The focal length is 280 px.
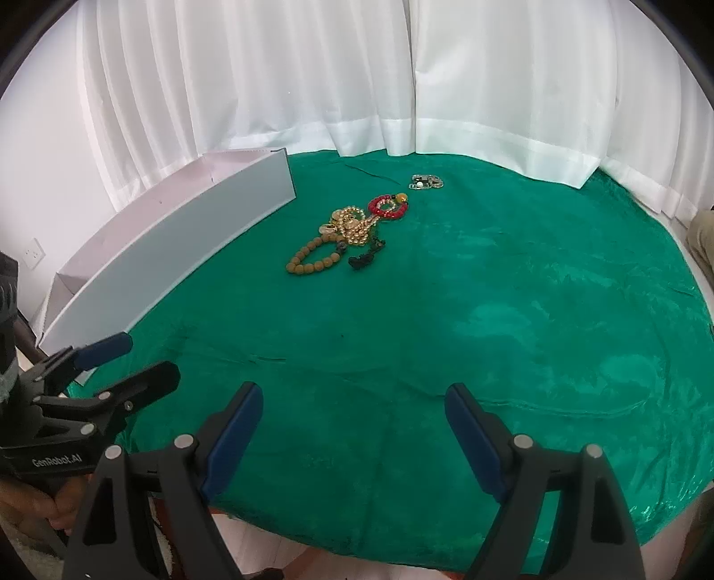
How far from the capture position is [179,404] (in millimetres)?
215

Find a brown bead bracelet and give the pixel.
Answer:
[313, 259]

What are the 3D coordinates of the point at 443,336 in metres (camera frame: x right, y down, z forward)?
(0.081, 0.026, 0.236)

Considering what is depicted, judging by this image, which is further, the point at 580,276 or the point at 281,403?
the point at 580,276

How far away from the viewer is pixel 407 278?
0.292 meters

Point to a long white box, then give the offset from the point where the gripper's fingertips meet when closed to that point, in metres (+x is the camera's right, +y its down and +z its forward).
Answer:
[179,240], offset (-0.245, -0.131, 0.192)

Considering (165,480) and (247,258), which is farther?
(247,258)

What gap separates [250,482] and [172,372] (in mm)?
110

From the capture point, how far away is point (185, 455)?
61 millimetres

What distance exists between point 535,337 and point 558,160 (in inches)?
18.85

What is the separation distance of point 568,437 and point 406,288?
0.215m

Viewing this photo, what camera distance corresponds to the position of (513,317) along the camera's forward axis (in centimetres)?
23.7

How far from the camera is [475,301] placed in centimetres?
25.8

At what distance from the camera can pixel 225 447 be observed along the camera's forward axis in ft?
0.236

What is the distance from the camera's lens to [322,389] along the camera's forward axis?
0.215 m

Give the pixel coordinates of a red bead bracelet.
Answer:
(388, 206)

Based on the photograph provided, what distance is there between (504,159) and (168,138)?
101.2 centimetres

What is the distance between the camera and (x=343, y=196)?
445 millimetres

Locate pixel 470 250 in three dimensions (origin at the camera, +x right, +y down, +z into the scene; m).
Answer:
(0.144, -0.069, 0.311)
